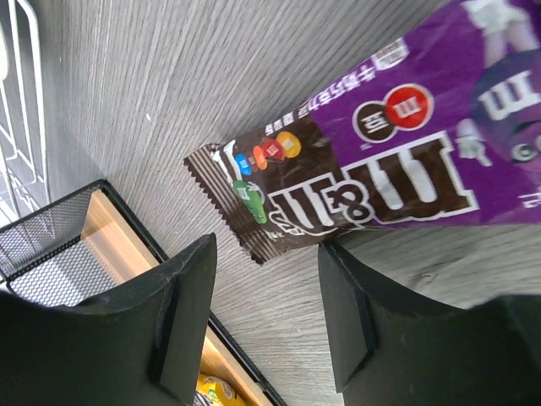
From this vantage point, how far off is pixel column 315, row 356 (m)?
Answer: Pixel column 315, row 356 sits about 0.210 m away.
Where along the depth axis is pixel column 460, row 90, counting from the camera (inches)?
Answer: 2.8 in.
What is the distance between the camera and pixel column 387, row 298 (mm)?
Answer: I'd say 76 mm.
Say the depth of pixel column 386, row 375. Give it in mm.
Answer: About 66 mm.
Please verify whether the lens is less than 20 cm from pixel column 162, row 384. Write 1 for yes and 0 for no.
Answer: 1
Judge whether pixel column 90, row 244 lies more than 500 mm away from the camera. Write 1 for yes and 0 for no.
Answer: 0
